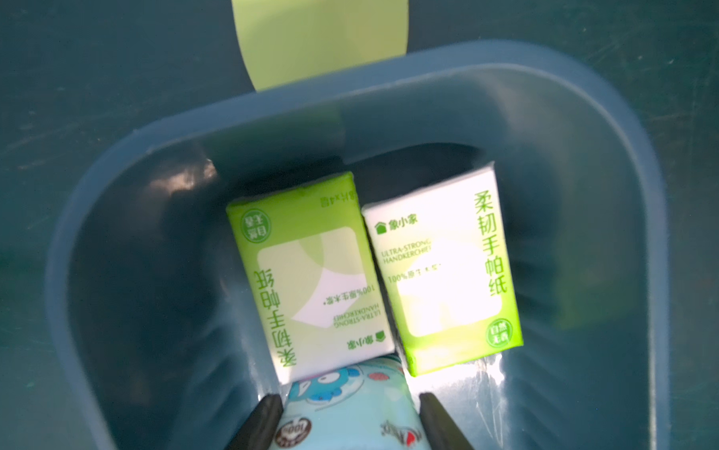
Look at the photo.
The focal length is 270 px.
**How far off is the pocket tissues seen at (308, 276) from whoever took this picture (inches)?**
4 in

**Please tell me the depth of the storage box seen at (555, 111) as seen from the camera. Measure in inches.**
3 in

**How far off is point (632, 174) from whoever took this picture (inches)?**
3 in

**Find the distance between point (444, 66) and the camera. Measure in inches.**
3 in

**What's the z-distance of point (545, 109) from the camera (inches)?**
3 in

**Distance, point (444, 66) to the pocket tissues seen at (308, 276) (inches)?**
3 in

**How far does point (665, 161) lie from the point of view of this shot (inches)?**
5 in

